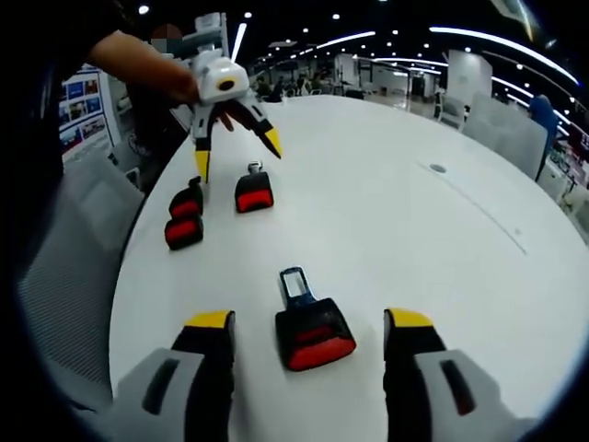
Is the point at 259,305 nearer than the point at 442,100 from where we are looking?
Yes

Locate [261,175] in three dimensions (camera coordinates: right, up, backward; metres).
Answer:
(-0.059, 0.075, -0.276)

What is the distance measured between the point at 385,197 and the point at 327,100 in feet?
3.914

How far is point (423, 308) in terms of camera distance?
136 millimetres

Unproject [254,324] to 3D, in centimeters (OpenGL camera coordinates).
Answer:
(-4.0, -8.3, -14.4)

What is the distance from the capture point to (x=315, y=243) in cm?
20.7

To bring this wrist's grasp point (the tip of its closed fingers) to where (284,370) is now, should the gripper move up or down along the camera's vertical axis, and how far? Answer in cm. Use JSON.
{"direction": "down", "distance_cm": 4.6}

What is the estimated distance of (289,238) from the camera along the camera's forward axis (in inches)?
8.47

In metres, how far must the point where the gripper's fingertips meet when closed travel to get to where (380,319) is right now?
0.064

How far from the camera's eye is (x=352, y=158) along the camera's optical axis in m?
0.359

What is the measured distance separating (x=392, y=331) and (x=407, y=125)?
30.26 inches

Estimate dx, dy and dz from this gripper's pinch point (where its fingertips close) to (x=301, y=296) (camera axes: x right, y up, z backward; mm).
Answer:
(-4, 6, -19)

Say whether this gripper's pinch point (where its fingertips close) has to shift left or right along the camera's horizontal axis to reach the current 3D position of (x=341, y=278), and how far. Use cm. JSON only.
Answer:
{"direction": "right", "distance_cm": 3.3}

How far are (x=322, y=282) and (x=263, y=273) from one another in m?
0.057

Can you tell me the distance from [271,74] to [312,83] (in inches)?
57.06

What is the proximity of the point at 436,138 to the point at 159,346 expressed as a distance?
82.0cm

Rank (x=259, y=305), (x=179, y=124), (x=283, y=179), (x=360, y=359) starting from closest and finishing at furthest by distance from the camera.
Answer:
(x=360, y=359) → (x=259, y=305) → (x=283, y=179) → (x=179, y=124)

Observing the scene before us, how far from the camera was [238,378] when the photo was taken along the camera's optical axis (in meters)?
0.109

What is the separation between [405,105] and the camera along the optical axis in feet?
13.389

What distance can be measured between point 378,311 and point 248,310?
0.366 feet

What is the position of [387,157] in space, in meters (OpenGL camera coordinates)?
(0.180, 0.142, -0.361)

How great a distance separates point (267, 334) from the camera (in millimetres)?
137

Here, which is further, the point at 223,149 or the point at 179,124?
the point at 179,124

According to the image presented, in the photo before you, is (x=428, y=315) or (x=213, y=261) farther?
(x=213, y=261)

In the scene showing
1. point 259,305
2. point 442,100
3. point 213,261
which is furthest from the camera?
point 442,100

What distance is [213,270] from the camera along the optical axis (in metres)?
0.188

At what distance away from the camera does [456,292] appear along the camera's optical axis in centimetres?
13.9
